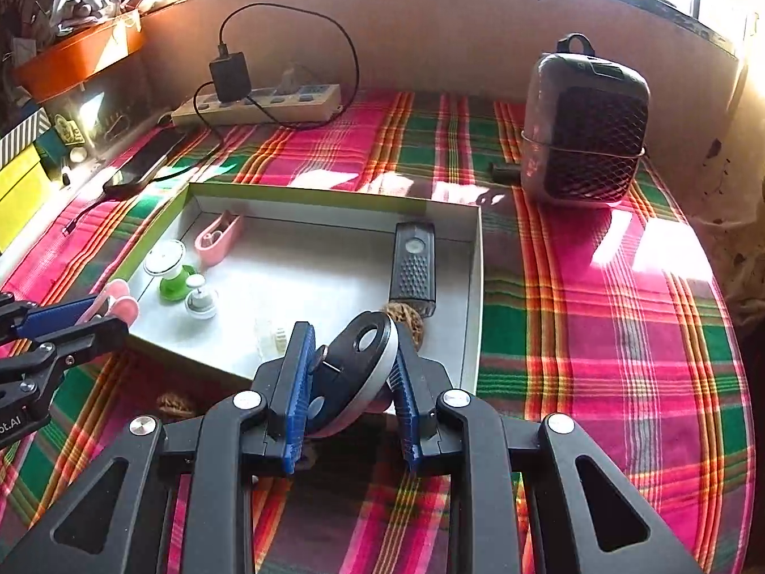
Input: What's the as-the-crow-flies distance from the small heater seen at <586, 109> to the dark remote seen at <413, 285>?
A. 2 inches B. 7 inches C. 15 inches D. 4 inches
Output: B.
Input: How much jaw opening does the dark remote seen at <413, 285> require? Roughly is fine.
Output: 1 inch.
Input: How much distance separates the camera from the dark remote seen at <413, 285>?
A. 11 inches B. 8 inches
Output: B.
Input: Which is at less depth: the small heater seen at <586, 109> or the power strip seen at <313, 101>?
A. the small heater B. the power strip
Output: A.
